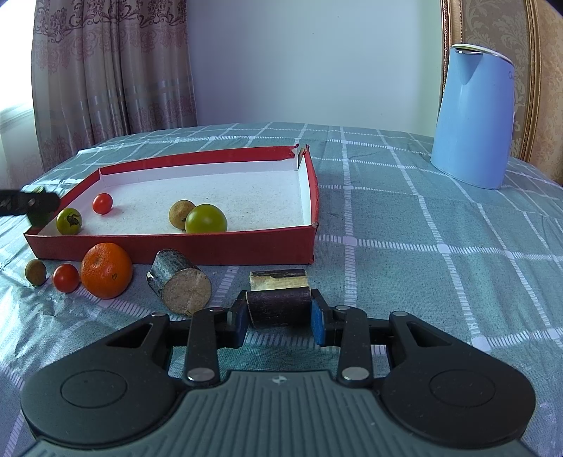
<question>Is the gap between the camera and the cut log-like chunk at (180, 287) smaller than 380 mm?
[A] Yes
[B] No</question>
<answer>A</answer>
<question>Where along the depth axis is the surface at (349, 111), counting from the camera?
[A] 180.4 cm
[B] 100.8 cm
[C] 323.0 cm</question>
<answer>B</answer>
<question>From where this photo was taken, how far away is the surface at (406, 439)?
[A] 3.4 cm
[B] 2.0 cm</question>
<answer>A</answer>
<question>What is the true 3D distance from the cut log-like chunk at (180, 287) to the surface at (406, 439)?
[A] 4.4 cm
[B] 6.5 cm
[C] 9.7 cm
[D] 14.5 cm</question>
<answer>D</answer>
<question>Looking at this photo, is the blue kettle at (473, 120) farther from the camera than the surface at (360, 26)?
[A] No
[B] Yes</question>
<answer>A</answer>
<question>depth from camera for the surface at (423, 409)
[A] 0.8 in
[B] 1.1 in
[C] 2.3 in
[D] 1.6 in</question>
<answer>D</answer>
